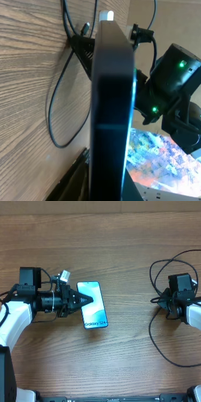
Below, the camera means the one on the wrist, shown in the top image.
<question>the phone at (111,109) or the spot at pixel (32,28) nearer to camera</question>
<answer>The phone at (111,109)</answer>
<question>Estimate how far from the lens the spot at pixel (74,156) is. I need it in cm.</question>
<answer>54.4 cm</answer>
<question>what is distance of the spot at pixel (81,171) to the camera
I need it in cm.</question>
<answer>7.9 cm</answer>
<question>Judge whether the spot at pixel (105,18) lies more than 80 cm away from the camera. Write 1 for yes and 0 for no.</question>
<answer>0</answer>
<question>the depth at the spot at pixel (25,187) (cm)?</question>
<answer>32.2 cm</answer>
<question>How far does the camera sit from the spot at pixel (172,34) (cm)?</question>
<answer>84.7 cm</answer>
